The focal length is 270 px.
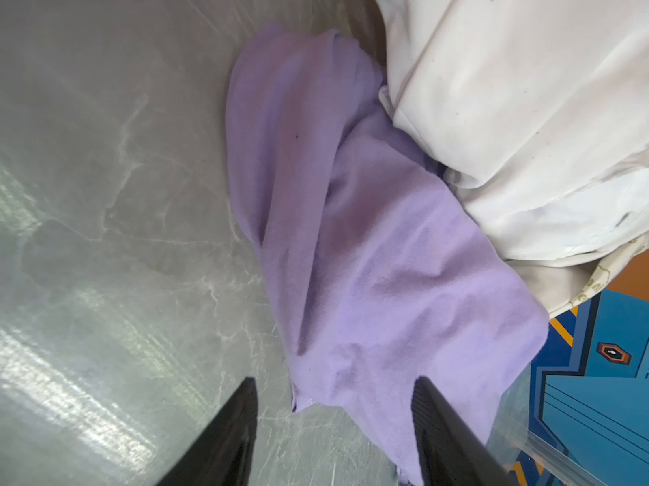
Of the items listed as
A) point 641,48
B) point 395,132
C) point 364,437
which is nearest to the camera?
point 641,48

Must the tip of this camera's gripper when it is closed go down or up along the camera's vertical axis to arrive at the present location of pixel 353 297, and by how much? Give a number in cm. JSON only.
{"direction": "up", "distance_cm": 1.9}

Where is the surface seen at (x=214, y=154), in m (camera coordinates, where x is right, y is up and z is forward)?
(-0.056, 0.043, 0.143)

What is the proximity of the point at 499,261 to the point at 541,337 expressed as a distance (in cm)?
7.5

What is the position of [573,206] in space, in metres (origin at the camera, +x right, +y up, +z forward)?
(0.163, 0.023, 0.169)

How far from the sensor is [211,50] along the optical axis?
0.432 ft

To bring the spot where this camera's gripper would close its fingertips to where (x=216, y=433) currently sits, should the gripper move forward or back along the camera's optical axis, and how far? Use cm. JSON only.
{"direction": "back", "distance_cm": 2.7}

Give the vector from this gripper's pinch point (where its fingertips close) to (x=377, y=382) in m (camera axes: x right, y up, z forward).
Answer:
(0.034, -0.044, 0.100)

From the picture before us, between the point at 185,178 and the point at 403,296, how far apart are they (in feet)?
0.46

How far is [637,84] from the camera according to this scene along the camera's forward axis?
0.11m

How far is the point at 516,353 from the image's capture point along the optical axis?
0.706 ft

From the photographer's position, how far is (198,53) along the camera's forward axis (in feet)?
0.42

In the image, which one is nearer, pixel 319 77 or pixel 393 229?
pixel 319 77

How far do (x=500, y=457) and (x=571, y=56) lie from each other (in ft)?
2.60

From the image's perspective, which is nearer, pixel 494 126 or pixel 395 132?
pixel 494 126

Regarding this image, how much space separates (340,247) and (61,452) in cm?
16.4

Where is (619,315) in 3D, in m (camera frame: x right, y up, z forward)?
(0.487, -0.112, 0.422)

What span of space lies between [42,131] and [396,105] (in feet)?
0.51

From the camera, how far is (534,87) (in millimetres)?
114

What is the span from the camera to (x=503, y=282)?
19.6 cm

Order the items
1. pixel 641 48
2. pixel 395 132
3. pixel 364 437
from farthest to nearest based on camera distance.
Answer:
pixel 364 437 → pixel 395 132 → pixel 641 48

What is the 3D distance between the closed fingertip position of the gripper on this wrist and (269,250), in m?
0.07

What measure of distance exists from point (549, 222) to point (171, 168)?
0.24 meters

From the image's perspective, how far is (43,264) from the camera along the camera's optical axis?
0.12 meters

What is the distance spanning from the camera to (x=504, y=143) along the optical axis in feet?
0.44

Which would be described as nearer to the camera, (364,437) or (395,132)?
(395,132)

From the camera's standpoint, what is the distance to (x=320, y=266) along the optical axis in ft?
0.46
